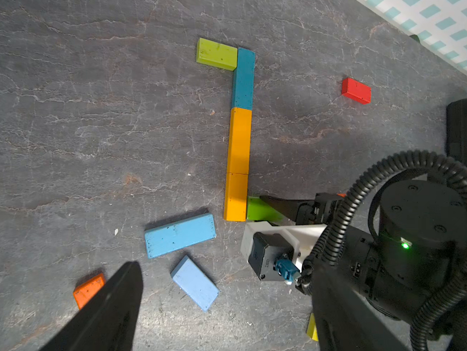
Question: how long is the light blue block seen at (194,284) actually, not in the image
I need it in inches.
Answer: Roughly 2.5 inches.

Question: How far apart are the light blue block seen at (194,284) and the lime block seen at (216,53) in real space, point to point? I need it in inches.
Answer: Roughly 11.4 inches.

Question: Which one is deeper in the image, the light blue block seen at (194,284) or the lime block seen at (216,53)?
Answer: The lime block.

